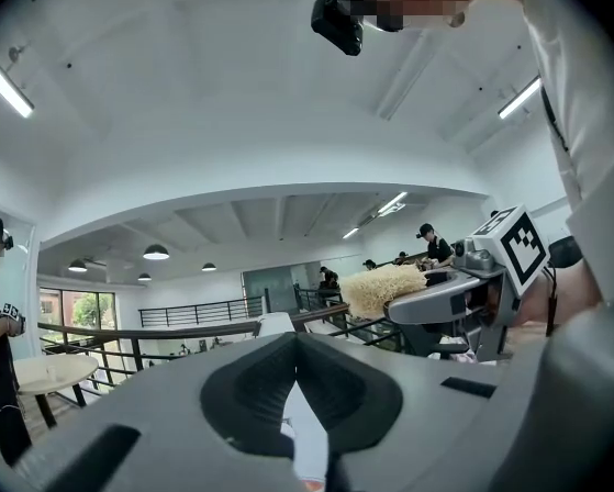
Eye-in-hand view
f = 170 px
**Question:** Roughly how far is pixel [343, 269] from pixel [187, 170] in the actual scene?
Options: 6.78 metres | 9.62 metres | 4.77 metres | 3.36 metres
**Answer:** 6.78 metres

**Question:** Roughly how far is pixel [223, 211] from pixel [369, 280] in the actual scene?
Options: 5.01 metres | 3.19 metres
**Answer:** 5.01 metres

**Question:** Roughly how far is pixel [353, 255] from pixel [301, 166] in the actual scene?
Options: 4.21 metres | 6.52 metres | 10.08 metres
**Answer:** 6.52 metres

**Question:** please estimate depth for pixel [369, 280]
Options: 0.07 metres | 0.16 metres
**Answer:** 0.16 metres

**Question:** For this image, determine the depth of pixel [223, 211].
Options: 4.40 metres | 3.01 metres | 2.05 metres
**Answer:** 4.40 metres

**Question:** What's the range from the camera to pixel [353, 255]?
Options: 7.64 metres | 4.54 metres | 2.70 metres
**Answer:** 7.64 metres

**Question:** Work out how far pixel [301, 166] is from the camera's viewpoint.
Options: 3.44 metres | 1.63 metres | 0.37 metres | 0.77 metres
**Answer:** 1.63 metres

